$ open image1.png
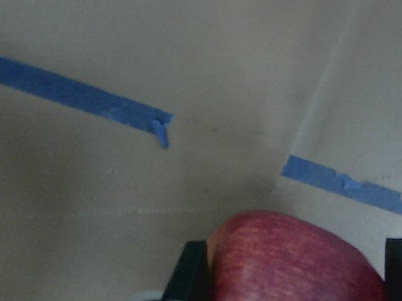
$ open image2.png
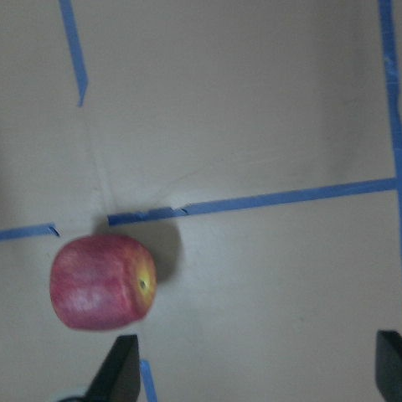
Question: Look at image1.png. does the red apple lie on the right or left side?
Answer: right

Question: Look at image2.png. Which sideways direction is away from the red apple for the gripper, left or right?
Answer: right

